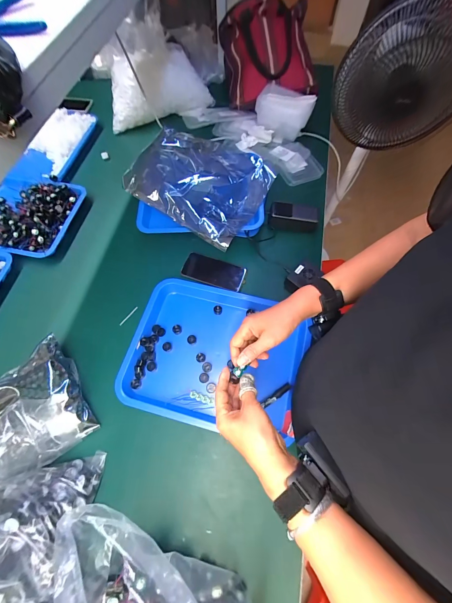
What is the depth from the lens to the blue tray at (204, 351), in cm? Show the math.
Opposite edges: (131, 339), (295, 379)
Actual size parallel to the image plane ≈ 37.9 cm
Size in the image = √((295 - 131)² + (379 - 339)²) = 169 px
Focal length ≈ 250 px
Distance from the camera = focal length × actual size / size in the image = 250 × 37.9 / 169 = 56.1 cm
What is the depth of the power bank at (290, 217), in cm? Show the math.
Opposite edges: (268, 215), (318, 221)
Actual size parallel to the image plane ≈ 13.4 cm
Size in the image = √((318 - 268)² + (221 - 215)²) = 50 px
Distance from the camera = focal length × actual size / size in the image = 250 × 13.4 / 50 = 67.0 cm
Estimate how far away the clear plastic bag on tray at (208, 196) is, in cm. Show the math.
Opposite edges: (147, 146), (255, 213)
Actual size parallel to the image plane ≈ 32.4 cm
Size in the image = √((255 - 147)² + (213 - 146)²) = 127 px
Distance from the camera = focal length × actual size / size in the image = 250 × 32.4 / 127 = 63.8 cm
